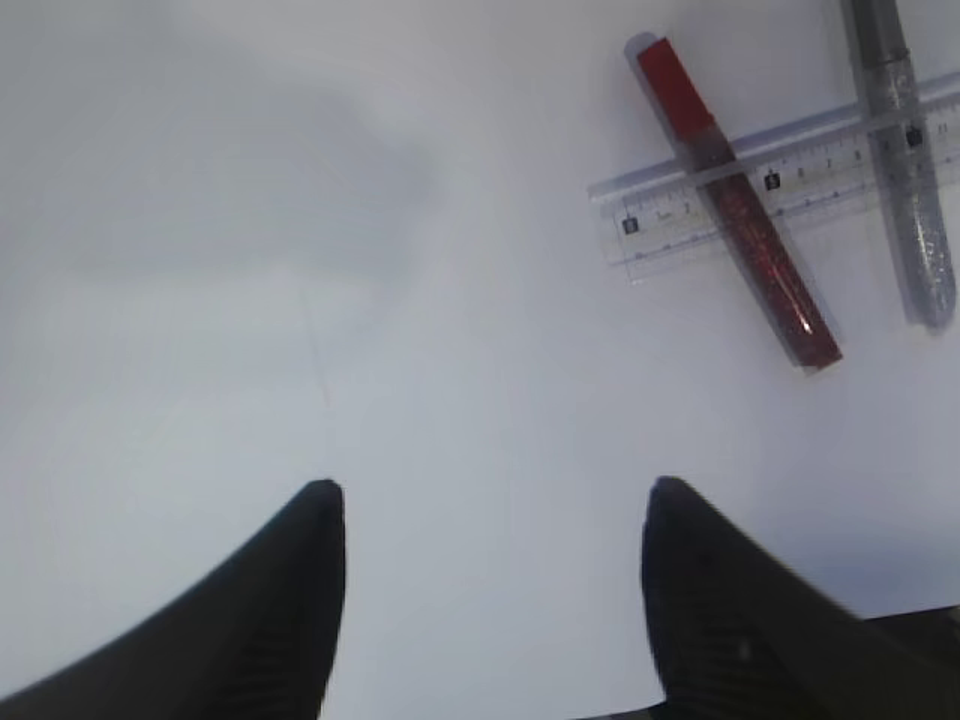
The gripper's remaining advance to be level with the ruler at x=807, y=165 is 15.9 centimeters.
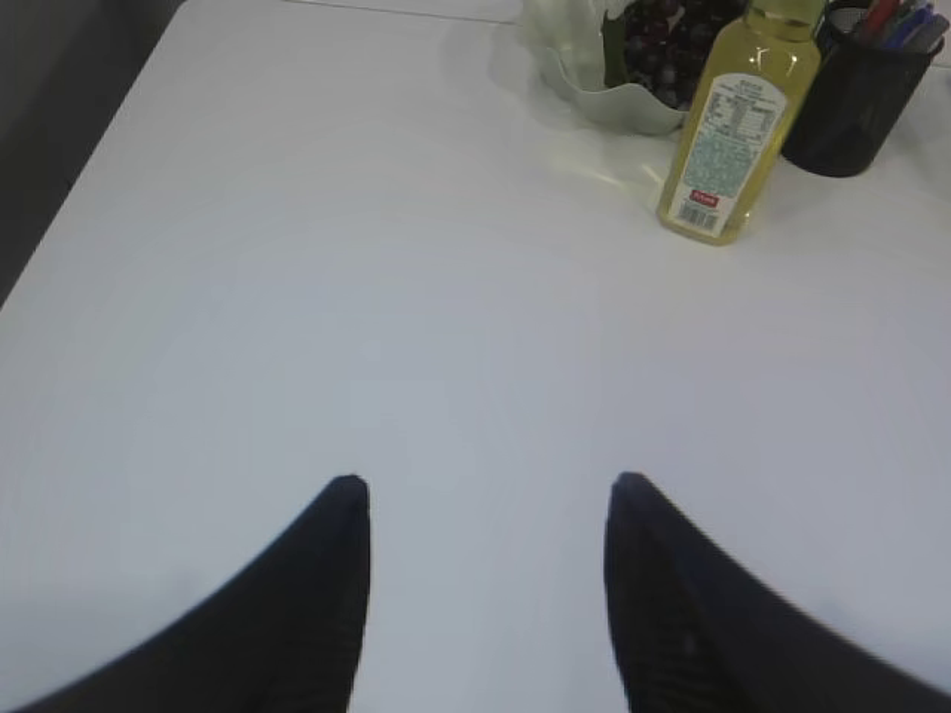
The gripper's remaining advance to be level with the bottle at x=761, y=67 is 34.1 centimeters.
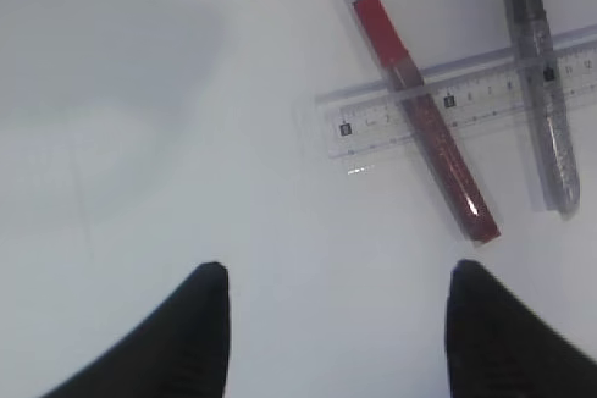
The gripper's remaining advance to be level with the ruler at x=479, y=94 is 17.2 centimeters.
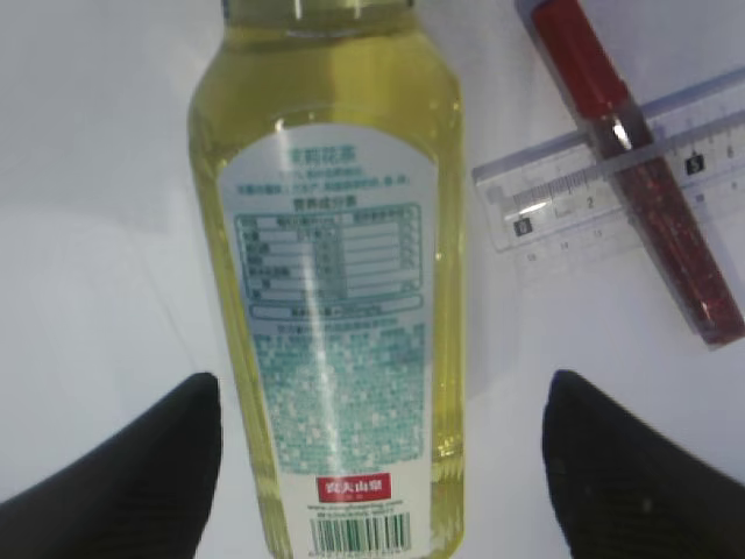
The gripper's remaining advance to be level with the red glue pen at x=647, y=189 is 6.3 centimeters.
